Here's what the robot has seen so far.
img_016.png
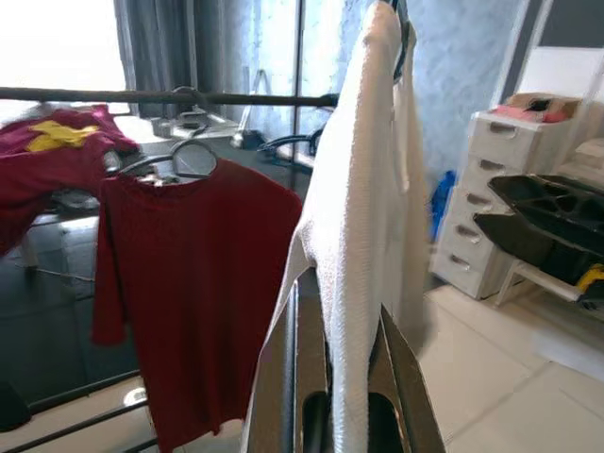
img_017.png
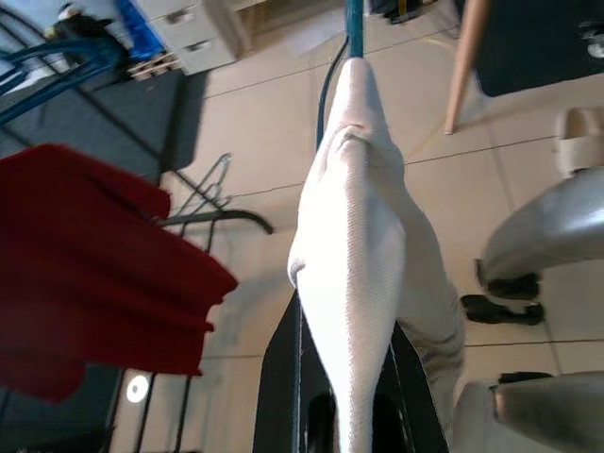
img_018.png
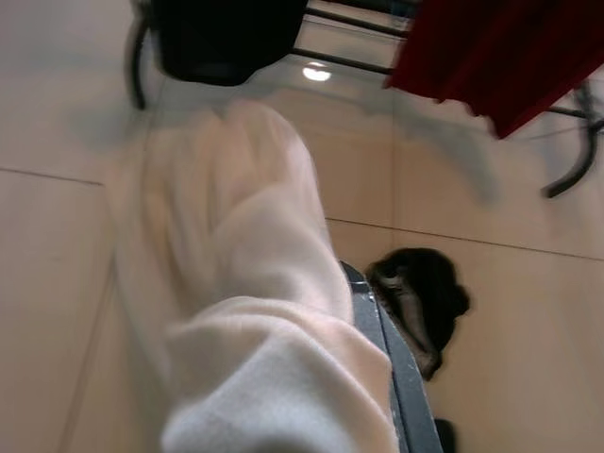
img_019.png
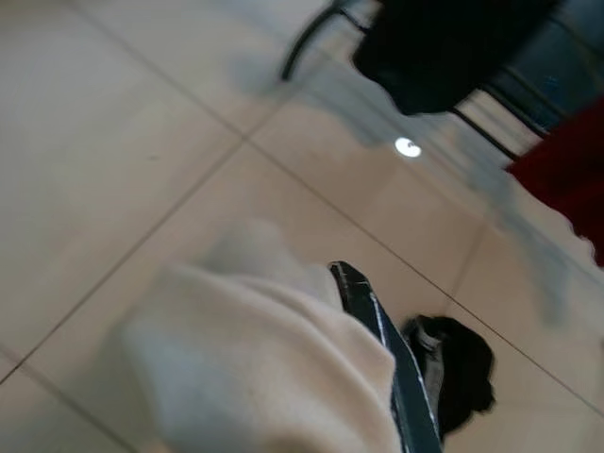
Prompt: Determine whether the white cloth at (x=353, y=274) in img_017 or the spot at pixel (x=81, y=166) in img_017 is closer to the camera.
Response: white cloth at (x=353, y=274) in img_017

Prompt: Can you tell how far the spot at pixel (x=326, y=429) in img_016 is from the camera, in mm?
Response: 63

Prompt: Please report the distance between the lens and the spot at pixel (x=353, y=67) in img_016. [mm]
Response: 118

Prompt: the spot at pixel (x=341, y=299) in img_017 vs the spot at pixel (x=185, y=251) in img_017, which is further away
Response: spot at pixel (x=185, y=251) in img_017

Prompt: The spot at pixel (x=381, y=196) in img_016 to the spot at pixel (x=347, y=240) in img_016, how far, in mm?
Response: 16

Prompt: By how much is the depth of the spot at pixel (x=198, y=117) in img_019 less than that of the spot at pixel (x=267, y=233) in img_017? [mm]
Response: 336

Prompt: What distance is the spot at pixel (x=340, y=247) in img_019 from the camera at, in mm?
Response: 831

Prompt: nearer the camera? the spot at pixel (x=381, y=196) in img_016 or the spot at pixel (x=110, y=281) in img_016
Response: spot at pixel (x=381, y=196) in img_016

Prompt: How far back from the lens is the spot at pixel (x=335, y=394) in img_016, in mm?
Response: 65

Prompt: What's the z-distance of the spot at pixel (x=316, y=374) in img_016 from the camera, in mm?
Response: 68

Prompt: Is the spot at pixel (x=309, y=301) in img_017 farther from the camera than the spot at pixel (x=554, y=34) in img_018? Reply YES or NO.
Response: NO.

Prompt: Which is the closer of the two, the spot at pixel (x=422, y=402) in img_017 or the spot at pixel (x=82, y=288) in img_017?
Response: spot at pixel (x=422, y=402) in img_017

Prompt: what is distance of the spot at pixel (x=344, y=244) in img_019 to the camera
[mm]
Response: 834

